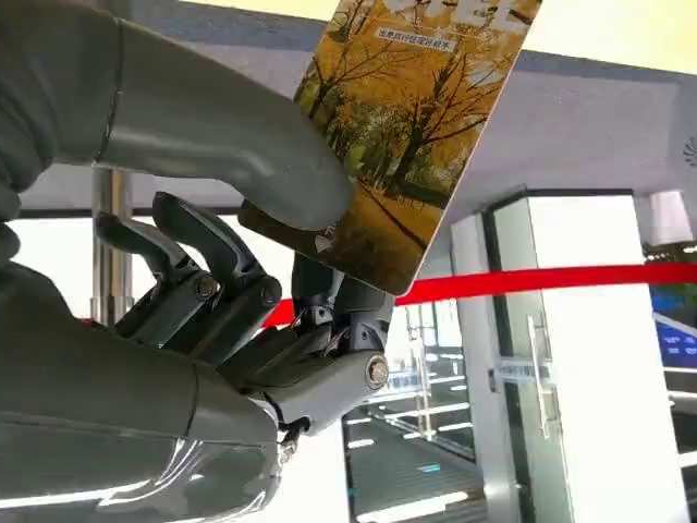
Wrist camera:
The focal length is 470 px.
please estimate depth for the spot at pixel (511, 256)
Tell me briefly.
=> Its depth is about 3.31 m.
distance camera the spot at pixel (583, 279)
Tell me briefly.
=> It's 1.01 m away.
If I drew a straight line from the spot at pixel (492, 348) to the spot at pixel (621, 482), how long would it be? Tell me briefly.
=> I'd say 1.14 m.
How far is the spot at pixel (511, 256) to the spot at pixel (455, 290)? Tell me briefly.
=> 2.55 m or so.
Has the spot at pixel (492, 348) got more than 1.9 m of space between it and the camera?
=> yes
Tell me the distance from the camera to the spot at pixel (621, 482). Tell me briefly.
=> That's 2.95 m.
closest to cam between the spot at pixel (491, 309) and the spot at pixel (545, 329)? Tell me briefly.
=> Closer: the spot at pixel (545, 329)
